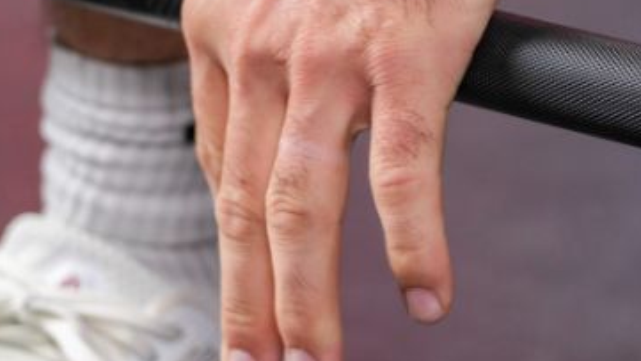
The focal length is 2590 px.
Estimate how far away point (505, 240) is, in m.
1.14
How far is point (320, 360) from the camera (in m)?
0.75
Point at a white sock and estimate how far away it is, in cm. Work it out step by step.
Position in the image: (128, 164)
Edge pixels: (61, 47), (212, 303)
Apparent size = √((212 − 61)² + (303 − 47)²) = 297 px
Actual size ≈ 10.0 cm
Depth = focal length × actual size / apparent size = 2590 × 10.0 / 297 = 87.2 cm
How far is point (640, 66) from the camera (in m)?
0.75
